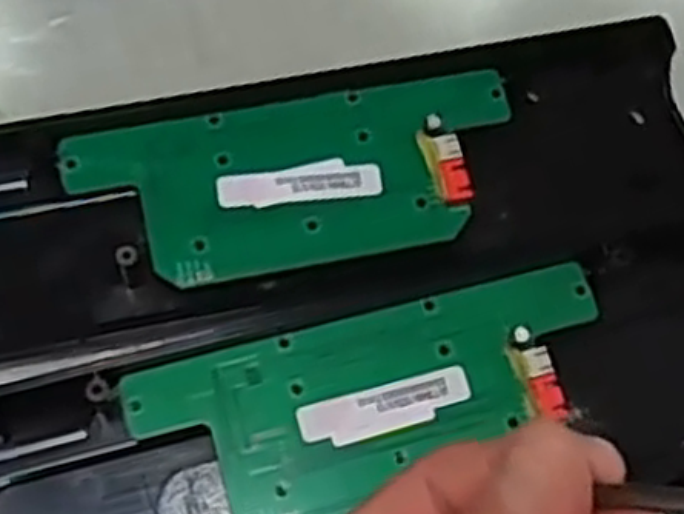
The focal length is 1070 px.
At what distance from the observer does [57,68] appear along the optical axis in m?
0.338

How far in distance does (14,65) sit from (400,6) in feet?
0.418

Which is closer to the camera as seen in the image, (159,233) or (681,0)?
(159,233)

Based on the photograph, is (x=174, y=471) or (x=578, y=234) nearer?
(x=174, y=471)

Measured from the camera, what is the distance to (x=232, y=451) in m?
0.293

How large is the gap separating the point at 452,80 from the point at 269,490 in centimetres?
13.9

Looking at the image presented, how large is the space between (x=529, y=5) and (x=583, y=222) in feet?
0.263

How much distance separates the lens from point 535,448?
0.159 m

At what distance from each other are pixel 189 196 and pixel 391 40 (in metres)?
0.087

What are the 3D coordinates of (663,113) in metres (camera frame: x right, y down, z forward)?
(0.102, -0.046, 0.344)

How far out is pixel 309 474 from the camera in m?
0.293

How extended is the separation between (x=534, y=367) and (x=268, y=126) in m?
0.108

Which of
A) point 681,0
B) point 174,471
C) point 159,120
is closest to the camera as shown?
point 174,471

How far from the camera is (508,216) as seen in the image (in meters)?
0.331

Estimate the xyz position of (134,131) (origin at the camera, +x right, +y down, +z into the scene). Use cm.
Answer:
(-6.3, -3.8, 32.4)

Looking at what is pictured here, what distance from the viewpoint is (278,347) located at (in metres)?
0.304

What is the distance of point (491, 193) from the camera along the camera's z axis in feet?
1.098

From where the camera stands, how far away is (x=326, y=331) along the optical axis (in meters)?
0.308

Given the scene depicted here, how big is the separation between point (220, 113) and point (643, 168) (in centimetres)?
13.3

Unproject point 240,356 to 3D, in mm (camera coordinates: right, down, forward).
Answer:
(-29, 28, 302)

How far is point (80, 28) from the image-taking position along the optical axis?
0.344m

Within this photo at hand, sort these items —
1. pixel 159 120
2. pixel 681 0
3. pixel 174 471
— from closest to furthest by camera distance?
1. pixel 174 471
2. pixel 159 120
3. pixel 681 0
